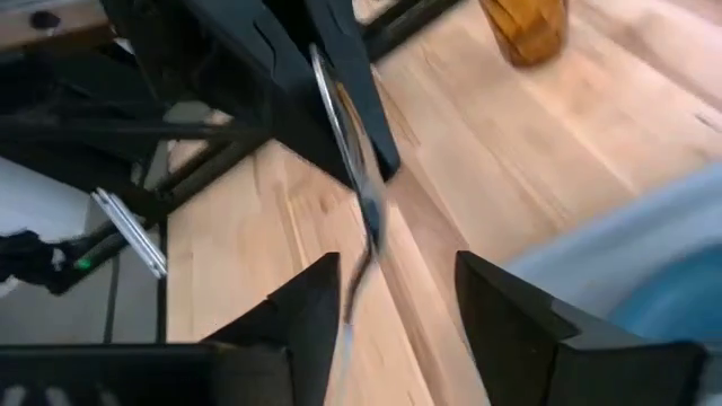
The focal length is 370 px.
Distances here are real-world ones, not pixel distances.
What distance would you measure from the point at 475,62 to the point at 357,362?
0.36 metres

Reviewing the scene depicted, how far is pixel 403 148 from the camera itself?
16.81 inches

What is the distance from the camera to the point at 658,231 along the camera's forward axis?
0.27 metres

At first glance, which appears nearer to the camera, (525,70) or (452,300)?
(452,300)

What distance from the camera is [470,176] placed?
0.37 meters

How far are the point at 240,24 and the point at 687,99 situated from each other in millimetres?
368

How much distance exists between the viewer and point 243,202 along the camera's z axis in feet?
1.73

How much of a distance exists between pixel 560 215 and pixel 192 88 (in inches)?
11.70

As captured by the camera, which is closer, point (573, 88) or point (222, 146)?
point (573, 88)

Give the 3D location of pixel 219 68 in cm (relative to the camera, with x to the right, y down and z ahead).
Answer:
(-4.5, -4.1, 11.0)

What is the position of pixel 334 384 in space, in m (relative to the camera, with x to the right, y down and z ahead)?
(-0.031, 0.170, 0.341)

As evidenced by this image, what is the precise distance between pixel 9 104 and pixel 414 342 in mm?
302

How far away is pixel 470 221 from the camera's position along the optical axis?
0.35 metres

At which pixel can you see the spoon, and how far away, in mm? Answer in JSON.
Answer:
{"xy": [352, 158], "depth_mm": 90}

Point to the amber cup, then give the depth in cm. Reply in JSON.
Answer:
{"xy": [527, 27], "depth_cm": 35.1}

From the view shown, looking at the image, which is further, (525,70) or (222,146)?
(222,146)

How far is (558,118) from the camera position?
13.73 inches

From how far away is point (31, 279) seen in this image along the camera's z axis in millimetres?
626

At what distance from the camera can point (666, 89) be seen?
31.2cm
